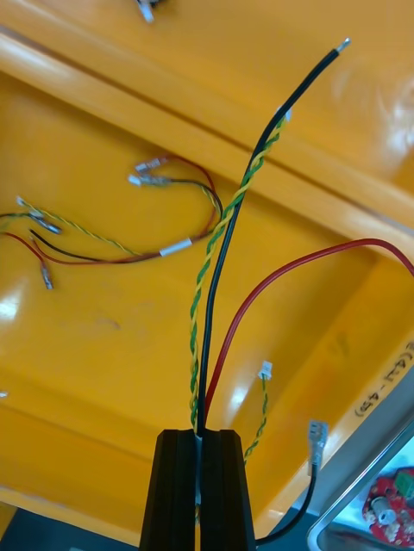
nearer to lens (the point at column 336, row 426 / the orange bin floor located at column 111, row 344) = The point at column 336, row 426
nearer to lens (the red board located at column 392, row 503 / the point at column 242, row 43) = The point at column 242, row 43
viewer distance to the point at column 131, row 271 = 25.5cm
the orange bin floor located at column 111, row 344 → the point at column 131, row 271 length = 6.8cm
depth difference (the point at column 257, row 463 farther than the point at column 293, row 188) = 12.7cm
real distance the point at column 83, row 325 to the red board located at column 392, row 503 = 33.2cm
